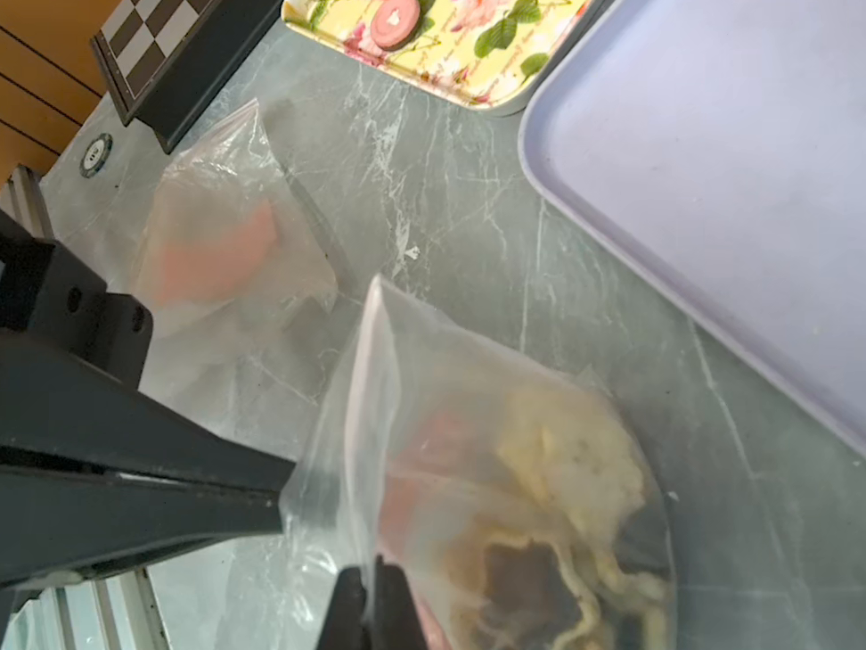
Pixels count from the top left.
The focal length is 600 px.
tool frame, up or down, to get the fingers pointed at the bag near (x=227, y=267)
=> Down
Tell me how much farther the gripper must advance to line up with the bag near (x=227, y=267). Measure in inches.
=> Roughly 9.5 inches
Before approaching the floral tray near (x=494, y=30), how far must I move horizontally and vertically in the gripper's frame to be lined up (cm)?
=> Right by 5.7 centimeters, up by 5.0 centimeters
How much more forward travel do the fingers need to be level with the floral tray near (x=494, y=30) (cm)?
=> Roughly 24.5 centimeters
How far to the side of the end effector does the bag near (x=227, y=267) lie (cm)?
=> Left by 8.6 centimeters
